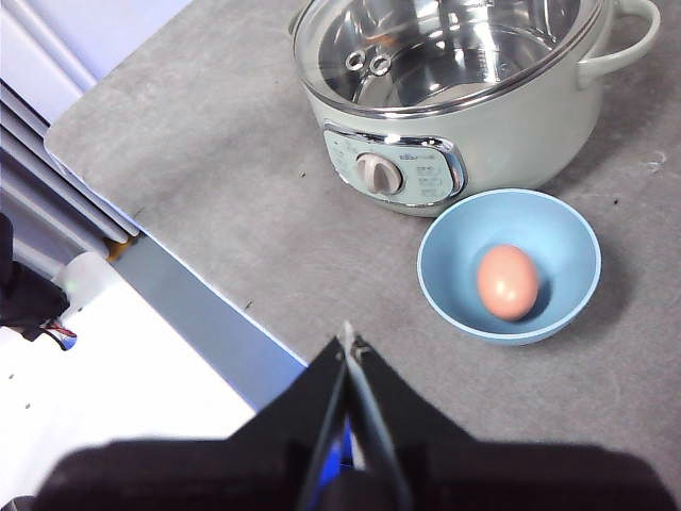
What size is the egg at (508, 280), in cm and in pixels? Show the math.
True size ≈ 5.6 cm
Opposite edges: (508, 245), (508, 320)
Apparent size = 320 − 245 = 75 px
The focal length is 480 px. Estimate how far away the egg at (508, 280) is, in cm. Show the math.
Depth = focal length × true size ÷ apparent size = 480 × 5.6 ÷ 75 = 35.8 cm
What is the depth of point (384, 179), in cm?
36.9
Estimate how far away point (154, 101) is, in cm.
68.7
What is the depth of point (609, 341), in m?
0.335
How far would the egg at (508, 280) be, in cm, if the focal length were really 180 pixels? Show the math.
Depth = focal length × true size ÷ apparent size = 180 × 5.6 ÷ 75 = 13.4 cm
